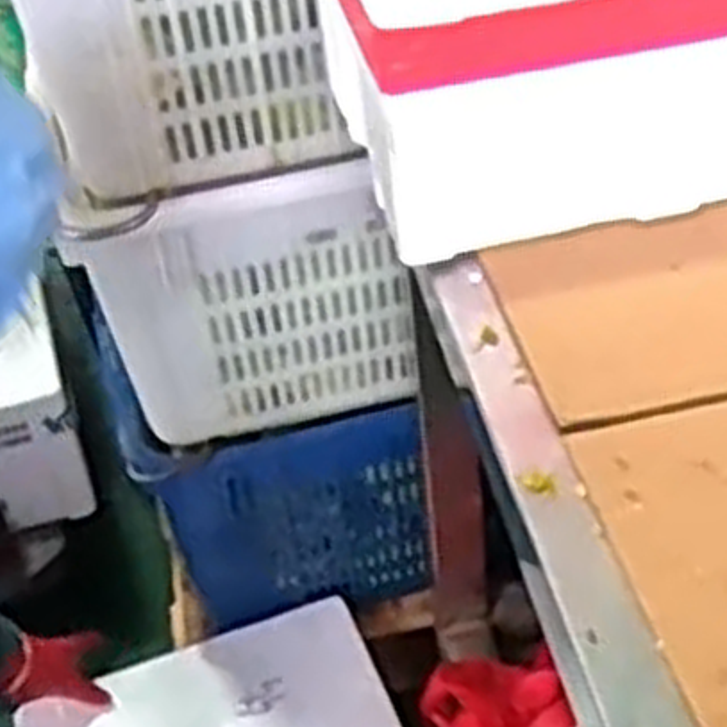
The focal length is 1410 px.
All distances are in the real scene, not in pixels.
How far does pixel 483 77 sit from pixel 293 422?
1.731ft

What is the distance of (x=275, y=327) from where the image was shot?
3.953 feet

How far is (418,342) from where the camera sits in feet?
4.08

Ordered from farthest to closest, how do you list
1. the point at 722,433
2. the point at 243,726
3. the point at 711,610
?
the point at 243,726
the point at 722,433
the point at 711,610

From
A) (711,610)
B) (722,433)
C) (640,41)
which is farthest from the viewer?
(640,41)

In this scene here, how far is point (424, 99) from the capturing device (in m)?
0.81

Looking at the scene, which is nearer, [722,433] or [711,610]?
[711,610]

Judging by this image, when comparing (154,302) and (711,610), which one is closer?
(711,610)

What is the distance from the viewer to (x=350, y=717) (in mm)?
1313

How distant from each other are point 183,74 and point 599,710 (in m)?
0.61

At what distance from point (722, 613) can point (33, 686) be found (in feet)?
2.71

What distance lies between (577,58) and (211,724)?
0.76 meters

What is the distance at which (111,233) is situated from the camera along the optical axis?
1.10 m

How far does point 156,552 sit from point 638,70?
2.971ft

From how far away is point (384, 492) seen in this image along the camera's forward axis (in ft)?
4.46

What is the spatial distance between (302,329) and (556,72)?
17.56 inches

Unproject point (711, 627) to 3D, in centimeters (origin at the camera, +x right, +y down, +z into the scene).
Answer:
(16.0, 12.1, 63.9)

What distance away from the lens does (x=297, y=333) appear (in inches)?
47.74

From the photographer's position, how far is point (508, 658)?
51.84 inches

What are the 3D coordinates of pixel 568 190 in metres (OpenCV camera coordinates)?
(0.127, -0.107, 0.867)

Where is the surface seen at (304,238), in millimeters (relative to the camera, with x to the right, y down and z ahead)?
(-48, -102, 1153)

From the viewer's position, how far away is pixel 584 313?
32.55 inches
